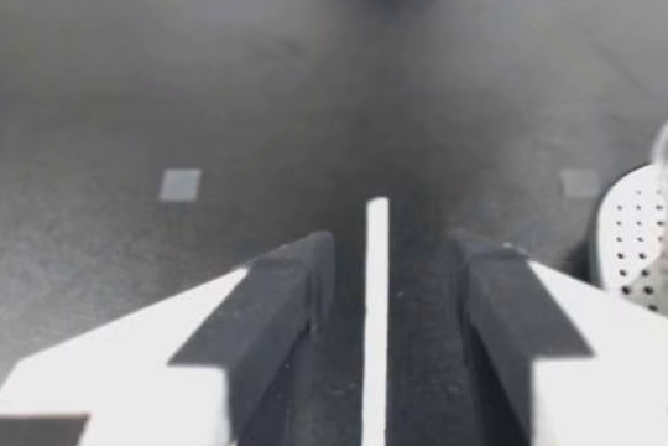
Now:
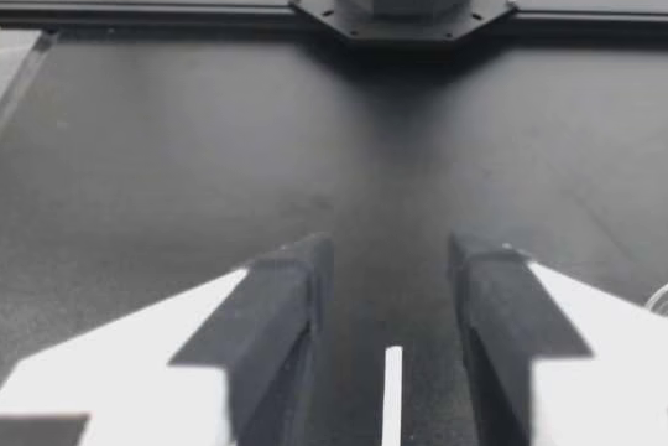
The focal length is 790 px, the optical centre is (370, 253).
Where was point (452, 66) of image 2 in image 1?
out of view
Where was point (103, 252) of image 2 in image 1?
[53, 110]
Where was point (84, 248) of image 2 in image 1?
[32, 107]
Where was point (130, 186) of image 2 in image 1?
[81, 37]
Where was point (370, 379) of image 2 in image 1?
[353, 237]
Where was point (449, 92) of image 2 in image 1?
out of view
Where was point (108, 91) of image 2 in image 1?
out of view
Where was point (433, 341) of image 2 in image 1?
[423, 193]
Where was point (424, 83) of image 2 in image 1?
out of view
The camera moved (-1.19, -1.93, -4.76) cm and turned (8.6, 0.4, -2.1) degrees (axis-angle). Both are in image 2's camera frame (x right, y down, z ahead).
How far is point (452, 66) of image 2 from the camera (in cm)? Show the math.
In image 1: out of view, so can't triangulate
Estimated depth ≈ 66.4 cm
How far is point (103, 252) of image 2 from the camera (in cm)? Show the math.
In image 1: (53, 110)
Lens distortion: small
Without the rotation = (53, 110) rotated by (-8.6, -0.4, 2.1) degrees = (55, 218)
Disparity in x = 55 − 103 = -48 px
Pixels from centre = 55 − 370 = -315 px
Depth = (focal length × move right − pixels from centre × move ahead) ÷ disparity = (790 × (-1.19) − (-315) × (-4.76)) ÷ (-48) = (-940.1 − 1499.4) ÷ (-48) = -2439.5 ÷ (-48) = 50.8 cm
